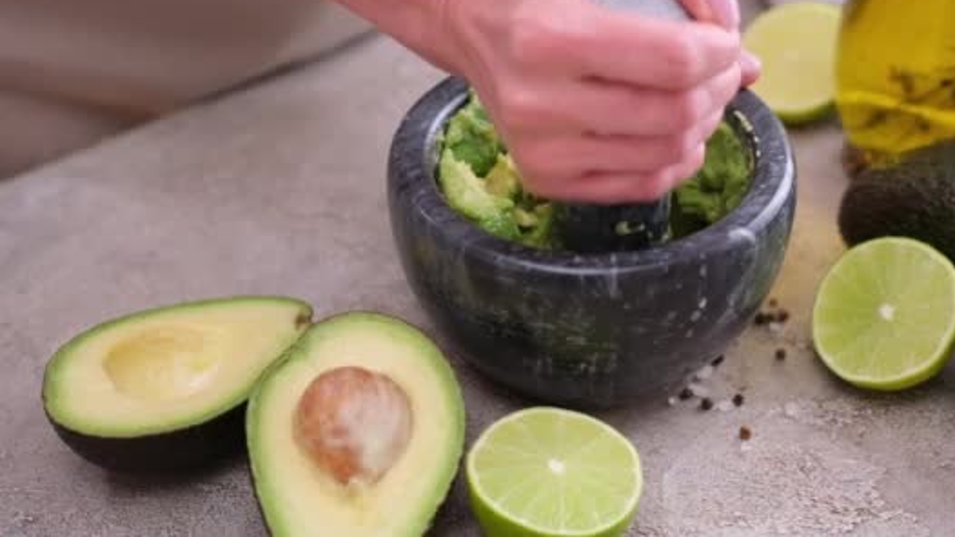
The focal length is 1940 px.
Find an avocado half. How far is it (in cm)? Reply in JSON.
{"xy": [167, 381], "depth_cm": 62.6}
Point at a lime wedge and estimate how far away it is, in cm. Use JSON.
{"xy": [888, 314], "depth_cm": 67.2}
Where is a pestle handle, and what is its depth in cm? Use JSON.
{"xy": [625, 216], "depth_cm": 61.6}
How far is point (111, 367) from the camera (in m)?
0.631
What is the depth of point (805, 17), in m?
0.821
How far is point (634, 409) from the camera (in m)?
0.670
